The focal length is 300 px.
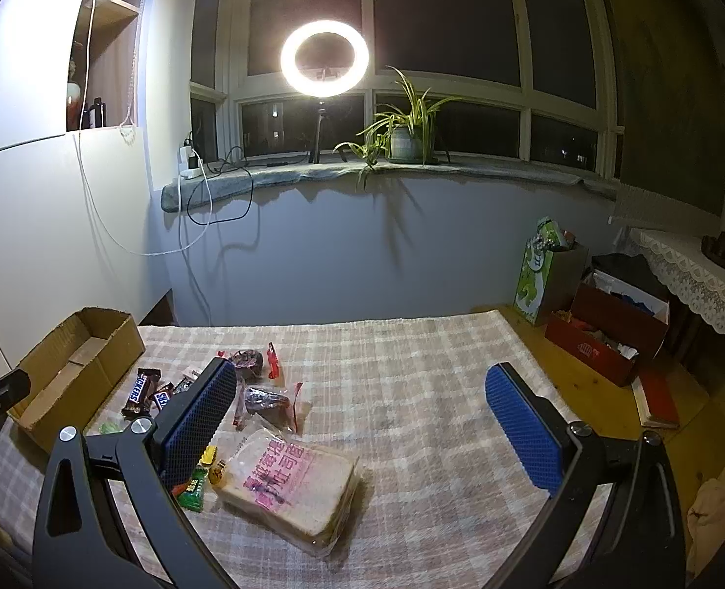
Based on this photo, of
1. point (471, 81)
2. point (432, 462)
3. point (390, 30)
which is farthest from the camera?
point (471, 81)

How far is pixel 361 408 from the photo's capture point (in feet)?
1.037

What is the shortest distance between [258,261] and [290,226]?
0.140 metres

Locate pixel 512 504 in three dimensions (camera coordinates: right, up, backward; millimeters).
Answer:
(132, -187, -194)

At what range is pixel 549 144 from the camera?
1.379 m

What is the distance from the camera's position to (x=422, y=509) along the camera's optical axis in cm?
20.5

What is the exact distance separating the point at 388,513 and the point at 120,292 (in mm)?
759

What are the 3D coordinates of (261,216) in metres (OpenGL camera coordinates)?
(-0.274, 0.209, -0.763)

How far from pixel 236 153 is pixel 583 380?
5.540ft

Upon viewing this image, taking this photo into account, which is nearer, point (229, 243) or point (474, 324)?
point (474, 324)

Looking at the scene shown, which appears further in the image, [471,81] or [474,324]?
[471,81]

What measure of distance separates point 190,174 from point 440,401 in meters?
0.943

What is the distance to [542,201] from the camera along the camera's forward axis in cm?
77.2

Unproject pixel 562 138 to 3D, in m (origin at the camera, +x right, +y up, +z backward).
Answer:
(1.233, 0.926, -1.358)

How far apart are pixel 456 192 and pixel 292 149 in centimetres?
99.8

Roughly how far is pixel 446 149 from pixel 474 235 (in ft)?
2.396

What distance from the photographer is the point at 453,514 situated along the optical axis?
0.197 meters

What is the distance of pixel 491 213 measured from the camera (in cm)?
78.8

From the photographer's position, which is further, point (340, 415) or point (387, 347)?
point (387, 347)

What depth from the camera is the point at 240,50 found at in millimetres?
1047

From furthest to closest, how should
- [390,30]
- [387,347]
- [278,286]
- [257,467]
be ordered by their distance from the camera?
[390,30] > [278,286] > [387,347] > [257,467]

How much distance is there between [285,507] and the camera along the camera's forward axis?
18.1cm

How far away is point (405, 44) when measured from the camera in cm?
112.0
